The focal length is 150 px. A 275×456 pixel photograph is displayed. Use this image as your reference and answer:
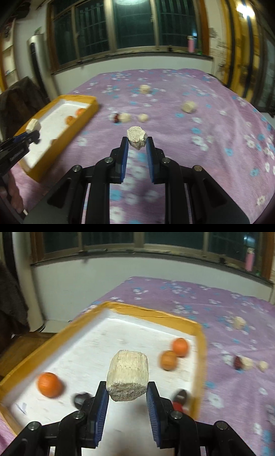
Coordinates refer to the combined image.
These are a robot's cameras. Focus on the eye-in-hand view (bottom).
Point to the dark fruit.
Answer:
[79, 398]

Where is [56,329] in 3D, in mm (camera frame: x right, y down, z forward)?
(-986, -175, 1678)

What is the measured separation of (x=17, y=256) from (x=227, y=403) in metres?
1.87

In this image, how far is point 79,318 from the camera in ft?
0.88

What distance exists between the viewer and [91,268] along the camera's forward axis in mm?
1326

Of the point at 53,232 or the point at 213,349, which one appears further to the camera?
the point at 53,232

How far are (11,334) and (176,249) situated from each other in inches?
57.89

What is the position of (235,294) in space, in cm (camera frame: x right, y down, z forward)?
(48.0, -23.8, 60.5)

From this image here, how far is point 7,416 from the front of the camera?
0.12 metres

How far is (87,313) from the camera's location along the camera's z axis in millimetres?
287

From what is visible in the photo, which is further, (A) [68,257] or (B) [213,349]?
(A) [68,257]

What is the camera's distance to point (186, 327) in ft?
0.99

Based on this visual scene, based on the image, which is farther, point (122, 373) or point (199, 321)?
point (199, 321)

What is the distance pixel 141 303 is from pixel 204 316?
0.19 meters

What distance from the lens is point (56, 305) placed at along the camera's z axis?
1677mm

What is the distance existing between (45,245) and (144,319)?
1.91m

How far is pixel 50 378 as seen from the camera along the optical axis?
0.17 m

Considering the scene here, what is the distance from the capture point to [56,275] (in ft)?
4.69
